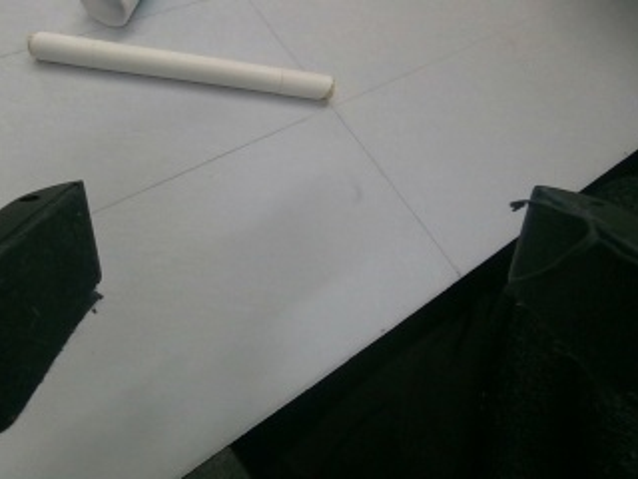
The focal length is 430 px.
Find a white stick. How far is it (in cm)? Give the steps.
Pixel: (182, 66)
Endpoints: (28, 43), (333, 90)
Size in the image = √((333 - 28)² + (90 - 43)²) = 309 px
Physical size ≈ 14.6 cm
Distance = focal length × physical size / size in the image = 430 × 14.6 / 309 = 20.3 cm
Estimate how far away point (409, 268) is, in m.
0.200
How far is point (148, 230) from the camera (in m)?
0.182
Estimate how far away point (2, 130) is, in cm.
18.6
